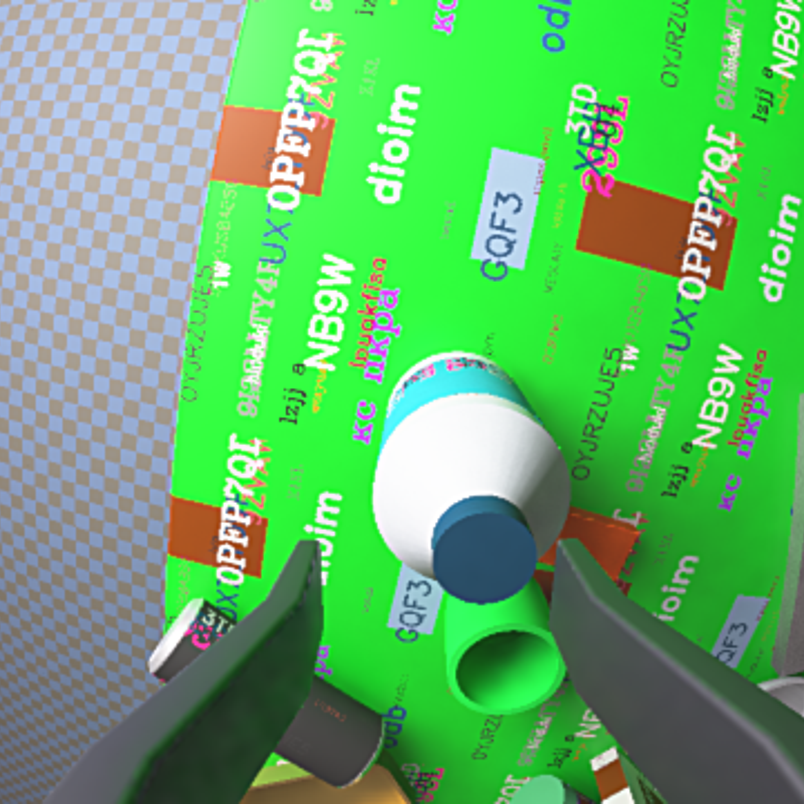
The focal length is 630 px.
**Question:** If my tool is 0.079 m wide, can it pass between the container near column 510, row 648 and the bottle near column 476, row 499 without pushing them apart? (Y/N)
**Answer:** N

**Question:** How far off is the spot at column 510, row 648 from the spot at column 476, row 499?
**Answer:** 0.192 m

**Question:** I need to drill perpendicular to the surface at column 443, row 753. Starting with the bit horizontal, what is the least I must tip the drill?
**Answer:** 90°

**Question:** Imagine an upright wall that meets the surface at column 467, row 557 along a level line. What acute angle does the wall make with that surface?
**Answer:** 90°

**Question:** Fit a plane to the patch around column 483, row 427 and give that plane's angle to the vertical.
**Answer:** 37°

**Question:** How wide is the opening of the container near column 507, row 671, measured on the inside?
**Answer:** 0.050 m

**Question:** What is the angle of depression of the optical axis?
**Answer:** 75°

